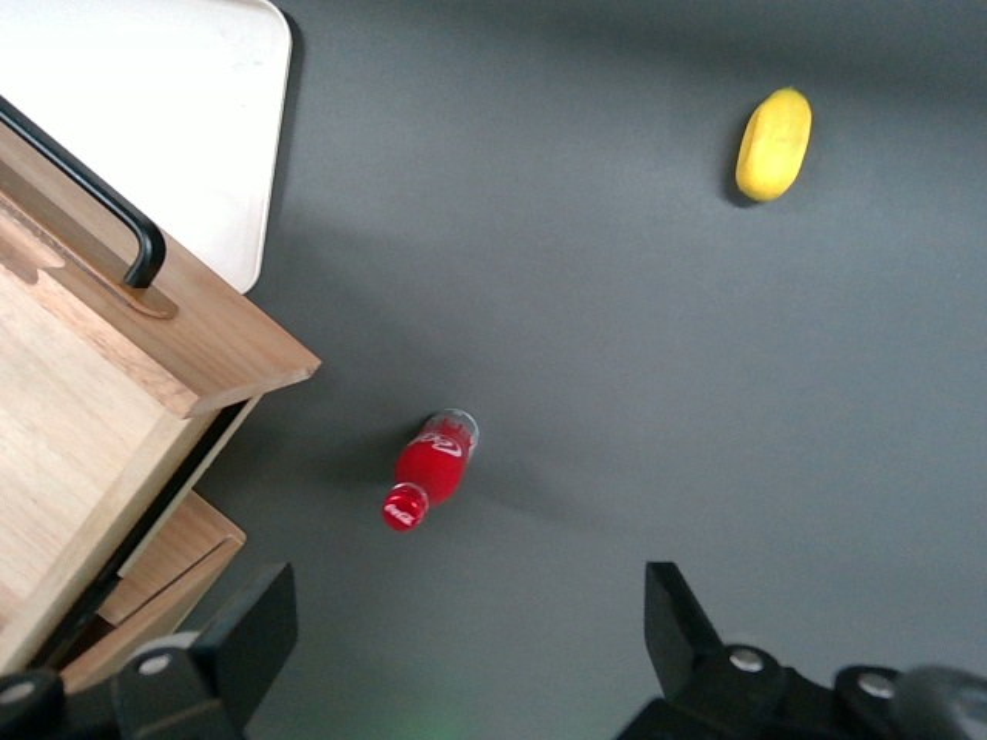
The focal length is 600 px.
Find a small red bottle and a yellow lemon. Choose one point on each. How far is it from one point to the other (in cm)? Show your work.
Small red bottle: at (429, 470), depth ≈ 44.8 cm
Yellow lemon: at (773, 142), depth ≈ 47.4 cm
Difference across the image ≈ 37.6 cm
Depth difference = 47.4 - 44.8 = 2.6 cm
Distance = √(difference across the image² + depth difference²) = √(37.6² + 2.6²) = 37.7 cm
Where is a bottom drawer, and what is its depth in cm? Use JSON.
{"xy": [171, 574], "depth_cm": 51.8}
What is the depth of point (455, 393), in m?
0.576
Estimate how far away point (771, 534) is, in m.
0.575
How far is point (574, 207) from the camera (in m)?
0.534
